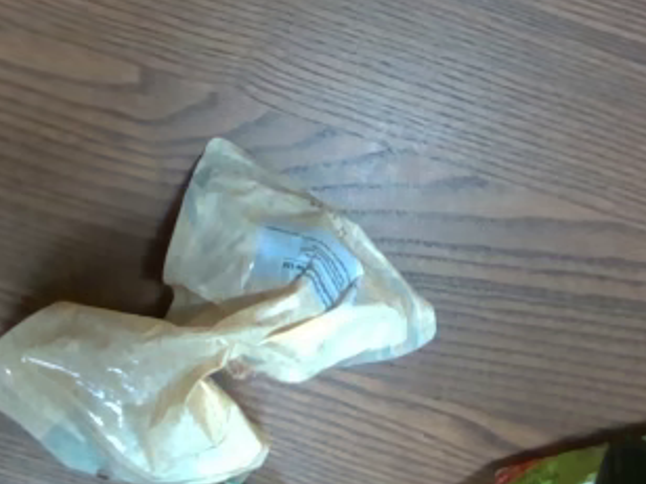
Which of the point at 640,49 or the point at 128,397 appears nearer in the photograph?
the point at 128,397

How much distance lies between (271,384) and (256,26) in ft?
0.608

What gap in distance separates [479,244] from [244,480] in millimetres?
177

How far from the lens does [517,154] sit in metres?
0.373

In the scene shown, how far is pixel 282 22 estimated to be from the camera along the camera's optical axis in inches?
13.49

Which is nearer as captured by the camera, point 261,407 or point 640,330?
point 261,407

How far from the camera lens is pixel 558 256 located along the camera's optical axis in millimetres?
384

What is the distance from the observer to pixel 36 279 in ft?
1.085

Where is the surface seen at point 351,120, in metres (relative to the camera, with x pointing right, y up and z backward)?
(0.013, 0.062, -0.354)

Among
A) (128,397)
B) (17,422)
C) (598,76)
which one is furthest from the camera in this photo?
(598,76)

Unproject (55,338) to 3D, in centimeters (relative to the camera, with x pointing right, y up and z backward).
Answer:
(-11.7, -4.2, -28.5)

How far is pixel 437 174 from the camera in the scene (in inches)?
14.42

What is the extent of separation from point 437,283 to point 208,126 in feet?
0.478

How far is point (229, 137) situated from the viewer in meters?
0.343

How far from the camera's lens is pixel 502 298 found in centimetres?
38.0

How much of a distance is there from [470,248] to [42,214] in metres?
0.223

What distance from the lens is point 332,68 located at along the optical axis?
35.0cm

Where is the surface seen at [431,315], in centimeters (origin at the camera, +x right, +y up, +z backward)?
(5.3, -3.7, -35.4)

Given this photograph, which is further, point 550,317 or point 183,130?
point 550,317

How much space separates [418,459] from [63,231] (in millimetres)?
225

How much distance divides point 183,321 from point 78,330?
47 millimetres

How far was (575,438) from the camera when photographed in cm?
39.7

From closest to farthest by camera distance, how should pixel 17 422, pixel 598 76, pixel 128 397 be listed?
pixel 128 397, pixel 17 422, pixel 598 76
